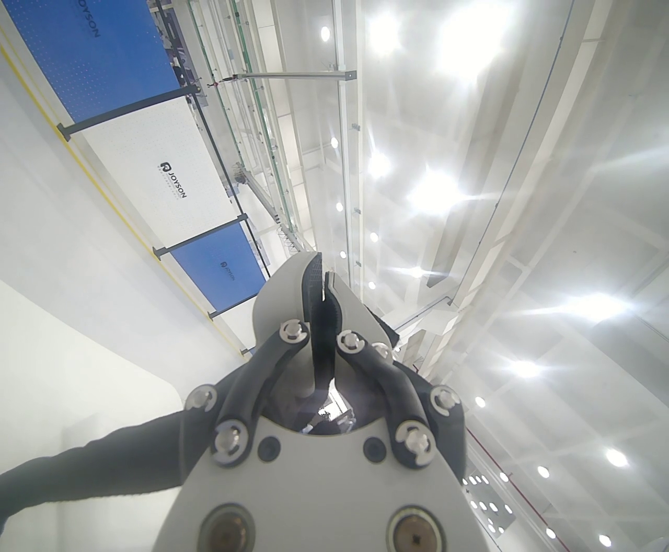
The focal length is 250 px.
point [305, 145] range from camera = 590 centimeters
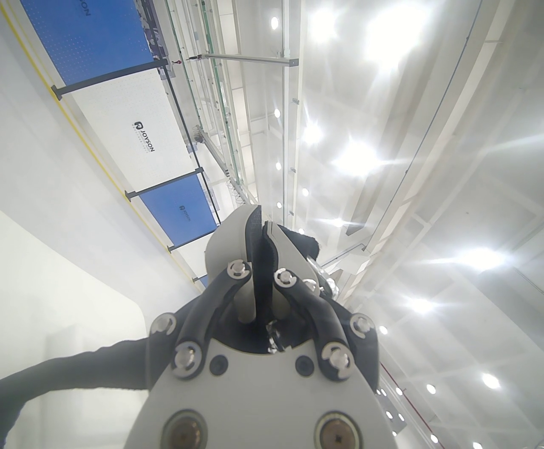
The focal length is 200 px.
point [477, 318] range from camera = 351 centimeters
